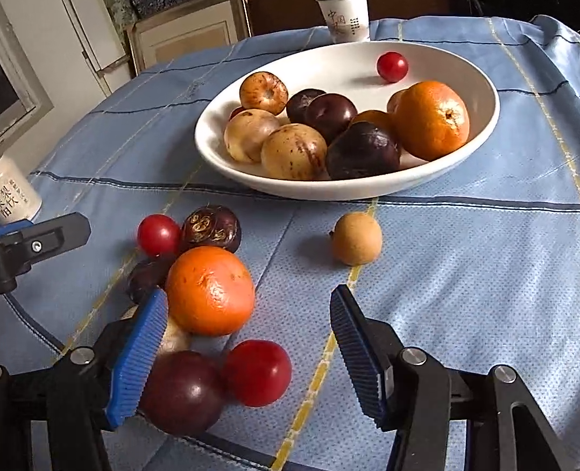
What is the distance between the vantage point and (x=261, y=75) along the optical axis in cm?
24.4

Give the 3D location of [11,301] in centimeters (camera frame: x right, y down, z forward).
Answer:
(-25.5, 7.0, 22.4)

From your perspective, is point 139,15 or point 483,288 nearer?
point 483,288

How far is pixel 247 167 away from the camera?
23.7 cm

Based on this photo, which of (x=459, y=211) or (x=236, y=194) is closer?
(x=459, y=211)

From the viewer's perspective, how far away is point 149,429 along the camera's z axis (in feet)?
0.45

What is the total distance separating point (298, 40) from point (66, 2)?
1.30 meters

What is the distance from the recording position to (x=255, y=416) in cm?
13.6

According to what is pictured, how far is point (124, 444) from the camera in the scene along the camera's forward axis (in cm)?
13.0

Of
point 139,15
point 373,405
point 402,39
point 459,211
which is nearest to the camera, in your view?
point 373,405

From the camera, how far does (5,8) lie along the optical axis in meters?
0.71

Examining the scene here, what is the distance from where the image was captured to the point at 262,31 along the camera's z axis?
115.6 centimetres

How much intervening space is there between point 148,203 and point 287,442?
221 millimetres

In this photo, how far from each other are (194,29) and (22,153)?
90.3 cm

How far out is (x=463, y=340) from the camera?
13.7cm

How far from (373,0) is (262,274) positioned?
3.954ft

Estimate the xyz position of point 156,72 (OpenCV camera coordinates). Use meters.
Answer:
(-0.268, -0.335, 0.581)

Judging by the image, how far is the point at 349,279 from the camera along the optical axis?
0.578 feet

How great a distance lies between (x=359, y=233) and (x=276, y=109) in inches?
5.67

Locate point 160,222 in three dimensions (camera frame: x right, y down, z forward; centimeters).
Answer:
(-8.2, -0.7, 19.9)

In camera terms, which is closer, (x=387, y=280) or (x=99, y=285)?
(x=387, y=280)

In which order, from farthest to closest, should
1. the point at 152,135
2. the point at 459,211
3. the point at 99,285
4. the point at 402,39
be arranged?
1. the point at 402,39
2. the point at 152,135
3. the point at 99,285
4. the point at 459,211

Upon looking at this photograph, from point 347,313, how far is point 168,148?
0.970 feet
